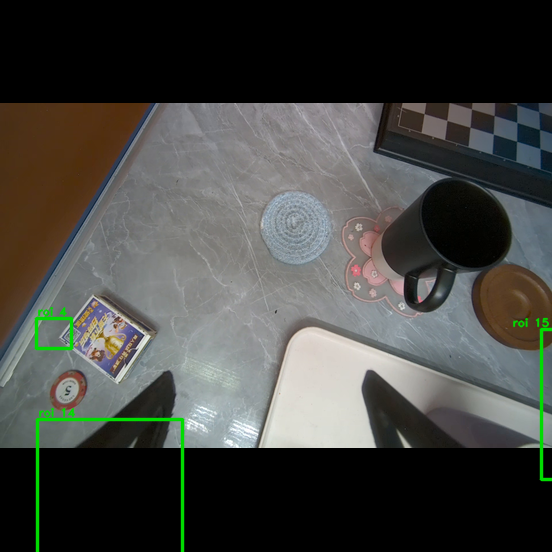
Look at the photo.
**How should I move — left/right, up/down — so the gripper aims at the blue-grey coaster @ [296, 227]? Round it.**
4 centimetres to the right; 2 centimetres up.

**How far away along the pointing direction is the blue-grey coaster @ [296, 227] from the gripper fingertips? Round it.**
22 centimetres.

